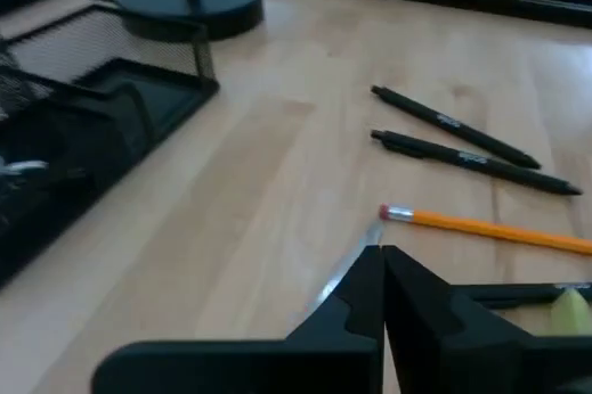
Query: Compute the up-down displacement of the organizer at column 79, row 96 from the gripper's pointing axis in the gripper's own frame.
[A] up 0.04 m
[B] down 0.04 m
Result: [A]
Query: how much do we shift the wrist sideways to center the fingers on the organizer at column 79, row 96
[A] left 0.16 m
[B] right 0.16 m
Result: [A]
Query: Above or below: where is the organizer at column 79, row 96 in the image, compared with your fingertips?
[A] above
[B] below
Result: [A]
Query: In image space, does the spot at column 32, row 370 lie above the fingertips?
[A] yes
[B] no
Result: [B]
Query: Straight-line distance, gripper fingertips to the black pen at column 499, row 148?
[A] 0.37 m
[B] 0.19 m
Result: [B]
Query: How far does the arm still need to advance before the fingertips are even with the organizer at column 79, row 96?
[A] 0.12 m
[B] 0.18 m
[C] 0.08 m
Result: [A]
